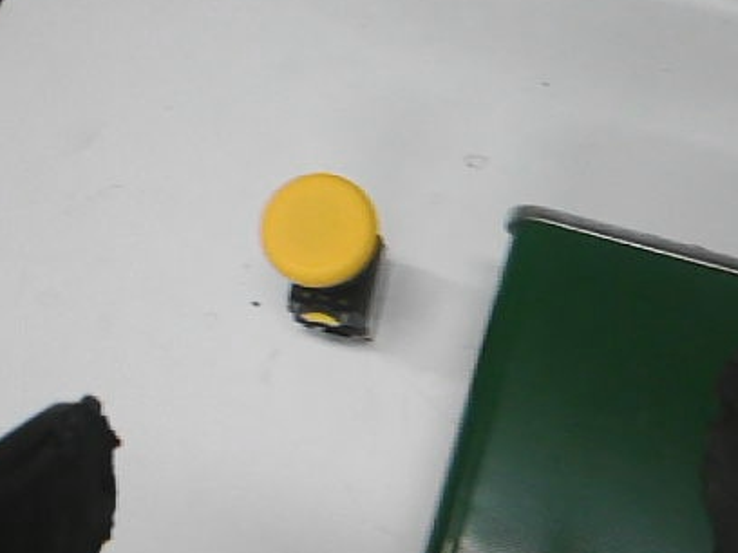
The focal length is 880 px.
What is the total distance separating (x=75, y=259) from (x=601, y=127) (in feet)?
0.73

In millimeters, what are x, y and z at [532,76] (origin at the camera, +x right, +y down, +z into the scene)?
(70, -85, 372)

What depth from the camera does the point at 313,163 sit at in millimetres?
370

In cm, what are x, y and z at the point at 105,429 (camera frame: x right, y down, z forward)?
(-3.3, 1.9, 11.4)

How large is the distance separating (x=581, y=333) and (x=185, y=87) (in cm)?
21.5

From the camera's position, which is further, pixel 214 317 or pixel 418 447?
pixel 214 317

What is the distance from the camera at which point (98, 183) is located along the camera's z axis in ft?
1.24

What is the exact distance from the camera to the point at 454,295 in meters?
0.34

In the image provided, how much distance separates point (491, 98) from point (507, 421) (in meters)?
0.16

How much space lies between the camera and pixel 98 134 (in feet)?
1.27

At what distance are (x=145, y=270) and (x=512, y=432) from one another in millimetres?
175

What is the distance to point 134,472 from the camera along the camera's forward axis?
336 millimetres

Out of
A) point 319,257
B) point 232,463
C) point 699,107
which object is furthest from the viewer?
point 699,107

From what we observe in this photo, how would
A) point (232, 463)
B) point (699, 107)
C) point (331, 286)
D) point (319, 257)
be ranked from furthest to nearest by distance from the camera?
point (699, 107)
point (232, 463)
point (331, 286)
point (319, 257)

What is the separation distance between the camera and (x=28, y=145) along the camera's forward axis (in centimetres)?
38.8

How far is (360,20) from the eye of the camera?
392 millimetres

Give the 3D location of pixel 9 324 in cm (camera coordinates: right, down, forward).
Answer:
(-14.2, 1.9, 36.1)

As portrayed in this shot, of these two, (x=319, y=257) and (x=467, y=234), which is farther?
(x=467, y=234)

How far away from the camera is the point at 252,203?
14.48 inches

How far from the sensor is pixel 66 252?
14.53 inches

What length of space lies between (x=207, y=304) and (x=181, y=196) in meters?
0.05

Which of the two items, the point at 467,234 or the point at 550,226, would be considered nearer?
the point at 550,226

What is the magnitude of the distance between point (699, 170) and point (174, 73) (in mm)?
227
